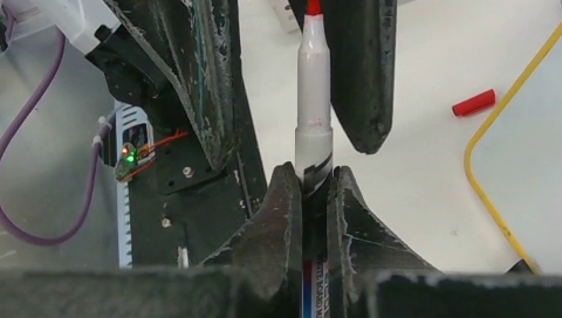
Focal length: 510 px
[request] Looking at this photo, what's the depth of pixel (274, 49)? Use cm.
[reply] approximately 58.6 centimeters
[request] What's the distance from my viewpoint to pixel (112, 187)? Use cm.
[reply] approximately 55.2 centimeters
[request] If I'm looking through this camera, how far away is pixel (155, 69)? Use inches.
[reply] approximately 18.0 inches
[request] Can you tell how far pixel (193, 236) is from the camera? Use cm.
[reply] approximately 48.4 centimeters
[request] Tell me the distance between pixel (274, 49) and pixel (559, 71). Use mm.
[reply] approximately 335 millimeters
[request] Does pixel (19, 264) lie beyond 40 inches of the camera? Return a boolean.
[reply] false
